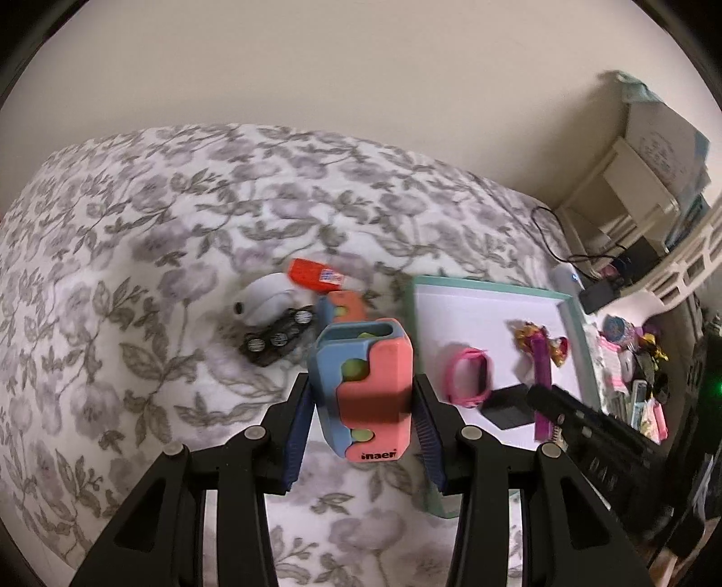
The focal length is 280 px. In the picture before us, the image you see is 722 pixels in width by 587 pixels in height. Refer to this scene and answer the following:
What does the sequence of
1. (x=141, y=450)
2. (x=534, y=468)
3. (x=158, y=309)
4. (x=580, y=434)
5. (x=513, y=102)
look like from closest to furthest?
(x=534, y=468) < (x=580, y=434) < (x=141, y=450) < (x=158, y=309) < (x=513, y=102)

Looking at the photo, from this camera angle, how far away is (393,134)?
42.6 cm

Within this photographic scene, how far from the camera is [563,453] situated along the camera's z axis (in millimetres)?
61

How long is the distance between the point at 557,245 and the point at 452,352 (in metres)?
0.40

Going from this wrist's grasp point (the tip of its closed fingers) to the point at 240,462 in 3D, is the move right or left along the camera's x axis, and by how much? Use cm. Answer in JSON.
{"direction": "left", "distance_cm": 3.3}

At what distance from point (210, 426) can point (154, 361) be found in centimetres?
7.9

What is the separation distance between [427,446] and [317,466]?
0.491 feet

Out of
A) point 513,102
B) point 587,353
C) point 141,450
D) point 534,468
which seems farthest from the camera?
point 513,102

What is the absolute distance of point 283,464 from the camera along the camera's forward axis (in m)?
0.07

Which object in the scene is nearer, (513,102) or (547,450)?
(547,450)

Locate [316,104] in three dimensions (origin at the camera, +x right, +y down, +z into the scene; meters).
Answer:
(-0.074, -0.348, 0.369)

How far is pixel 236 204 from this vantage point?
0.936 feet

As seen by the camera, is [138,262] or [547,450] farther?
[138,262]

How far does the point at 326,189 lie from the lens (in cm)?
33.7

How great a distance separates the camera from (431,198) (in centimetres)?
38.3

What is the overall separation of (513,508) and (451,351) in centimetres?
19.9

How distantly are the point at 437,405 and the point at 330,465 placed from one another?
0.499 feet

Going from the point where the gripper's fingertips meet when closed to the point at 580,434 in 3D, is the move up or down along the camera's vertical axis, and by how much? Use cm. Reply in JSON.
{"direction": "down", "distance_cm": 3.3}

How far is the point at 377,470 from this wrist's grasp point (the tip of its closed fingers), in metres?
0.13

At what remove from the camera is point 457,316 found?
296 millimetres

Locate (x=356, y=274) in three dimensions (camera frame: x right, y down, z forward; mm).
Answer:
(-4, -38, 288)

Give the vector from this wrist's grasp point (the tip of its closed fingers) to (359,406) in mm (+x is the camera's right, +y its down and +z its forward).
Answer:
(0, 4, -23)

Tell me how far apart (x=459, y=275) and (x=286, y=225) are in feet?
0.70

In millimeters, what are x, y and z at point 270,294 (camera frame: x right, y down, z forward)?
(-69, -12, 208)

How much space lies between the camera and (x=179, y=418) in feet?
0.61

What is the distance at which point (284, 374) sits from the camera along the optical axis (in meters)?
0.23

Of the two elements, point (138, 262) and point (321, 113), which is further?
point (321, 113)
